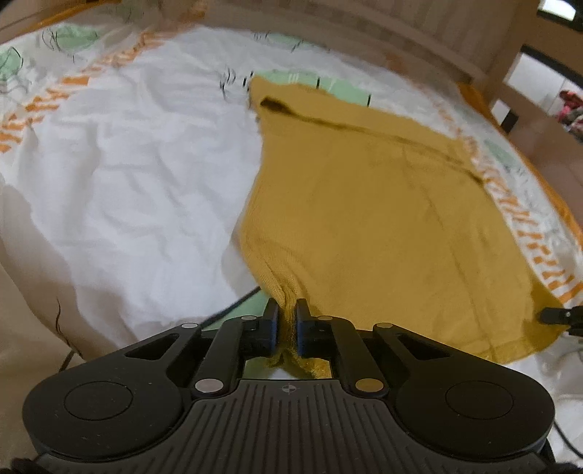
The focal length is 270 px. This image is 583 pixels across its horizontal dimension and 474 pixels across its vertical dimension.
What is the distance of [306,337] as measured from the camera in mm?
105

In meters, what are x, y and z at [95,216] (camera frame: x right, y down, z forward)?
(-0.138, -0.020, 0.160)

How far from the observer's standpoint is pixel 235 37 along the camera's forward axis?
60.5 centimetres

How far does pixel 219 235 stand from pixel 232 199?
3.7 cm

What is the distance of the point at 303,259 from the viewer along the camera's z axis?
17.9cm

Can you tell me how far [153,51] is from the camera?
1.383ft

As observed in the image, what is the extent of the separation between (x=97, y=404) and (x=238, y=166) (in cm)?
21.7

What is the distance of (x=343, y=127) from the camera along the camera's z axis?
34.4 centimetres

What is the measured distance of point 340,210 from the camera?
22.4 centimetres

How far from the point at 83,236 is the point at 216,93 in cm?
27.2

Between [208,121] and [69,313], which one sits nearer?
[69,313]

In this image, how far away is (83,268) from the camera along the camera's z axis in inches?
5.29

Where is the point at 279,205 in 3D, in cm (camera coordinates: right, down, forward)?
(-0.6, -2.9, 20.8)

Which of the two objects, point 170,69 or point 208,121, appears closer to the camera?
point 208,121

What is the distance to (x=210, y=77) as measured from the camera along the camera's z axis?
374 mm

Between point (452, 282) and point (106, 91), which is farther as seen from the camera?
point (106, 91)

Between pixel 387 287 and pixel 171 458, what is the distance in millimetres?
175

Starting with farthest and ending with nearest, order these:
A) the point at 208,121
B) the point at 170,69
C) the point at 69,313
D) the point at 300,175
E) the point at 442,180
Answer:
the point at 170,69 > the point at 442,180 > the point at 208,121 > the point at 300,175 > the point at 69,313

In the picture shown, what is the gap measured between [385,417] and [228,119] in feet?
1.010

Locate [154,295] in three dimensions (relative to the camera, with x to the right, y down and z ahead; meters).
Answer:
(-0.078, 0.030, 0.144)

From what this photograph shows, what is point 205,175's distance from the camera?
0.214 m

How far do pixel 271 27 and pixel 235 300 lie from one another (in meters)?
1.026

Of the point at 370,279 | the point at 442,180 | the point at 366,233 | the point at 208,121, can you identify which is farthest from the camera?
the point at 442,180
